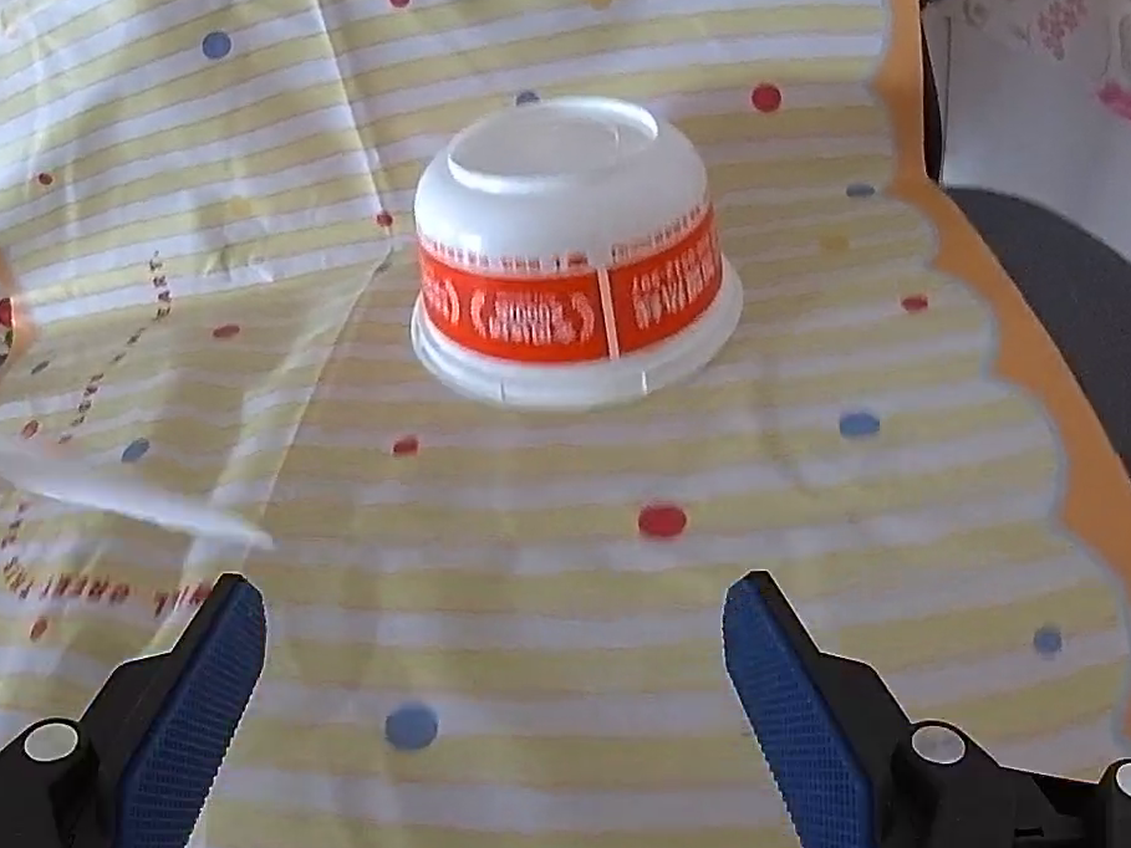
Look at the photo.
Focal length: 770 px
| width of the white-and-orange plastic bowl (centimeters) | 11 |
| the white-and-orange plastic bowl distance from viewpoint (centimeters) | 25 |
